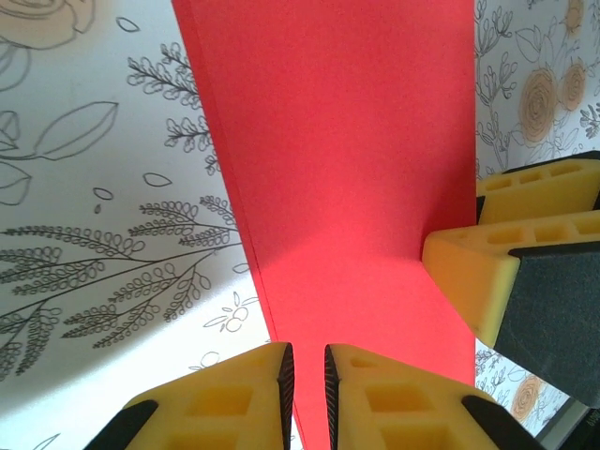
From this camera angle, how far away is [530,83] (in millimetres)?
187

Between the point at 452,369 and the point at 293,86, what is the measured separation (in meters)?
0.147

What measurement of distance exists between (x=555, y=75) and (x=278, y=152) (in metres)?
0.182

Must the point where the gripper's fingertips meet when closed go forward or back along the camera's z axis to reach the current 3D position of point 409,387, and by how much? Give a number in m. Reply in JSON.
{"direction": "back", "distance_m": 0.025}

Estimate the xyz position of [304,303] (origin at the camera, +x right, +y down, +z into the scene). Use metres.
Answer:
(0.000, 0.027, 0.128)

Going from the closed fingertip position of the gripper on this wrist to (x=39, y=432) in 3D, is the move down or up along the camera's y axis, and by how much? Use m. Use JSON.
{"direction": "down", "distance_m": 0.018}

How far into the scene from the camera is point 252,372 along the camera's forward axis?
7.3 cm

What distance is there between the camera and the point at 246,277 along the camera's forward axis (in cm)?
11.6

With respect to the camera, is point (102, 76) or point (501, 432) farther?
point (102, 76)

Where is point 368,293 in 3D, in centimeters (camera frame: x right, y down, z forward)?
(2.5, 2.6, 14.0)

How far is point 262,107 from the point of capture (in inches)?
4.15

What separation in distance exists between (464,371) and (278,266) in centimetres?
11.9

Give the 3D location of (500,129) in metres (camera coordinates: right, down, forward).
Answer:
(0.097, -0.047, 0.179)

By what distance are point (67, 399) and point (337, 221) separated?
3.62 inches

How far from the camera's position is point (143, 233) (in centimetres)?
9.6

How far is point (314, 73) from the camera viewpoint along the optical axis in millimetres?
110

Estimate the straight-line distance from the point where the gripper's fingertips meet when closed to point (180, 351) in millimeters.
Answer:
41

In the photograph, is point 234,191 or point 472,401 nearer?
point 472,401

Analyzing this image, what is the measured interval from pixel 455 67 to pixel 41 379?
0.502 feet

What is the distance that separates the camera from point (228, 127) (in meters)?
0.102

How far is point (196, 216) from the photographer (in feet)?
0.339

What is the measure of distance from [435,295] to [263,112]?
0.338 ft

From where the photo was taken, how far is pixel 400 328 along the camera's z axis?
151 mm

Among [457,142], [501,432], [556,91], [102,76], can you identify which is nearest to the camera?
[501,432]

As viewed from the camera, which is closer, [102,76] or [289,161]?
[102,76]

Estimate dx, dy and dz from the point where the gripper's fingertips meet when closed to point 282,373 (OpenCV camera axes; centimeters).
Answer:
(-0.6, -0.4, -1.8)

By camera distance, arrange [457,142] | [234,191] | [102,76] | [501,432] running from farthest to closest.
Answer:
[457,142] > [234,191] > [102,76] > [501,432]
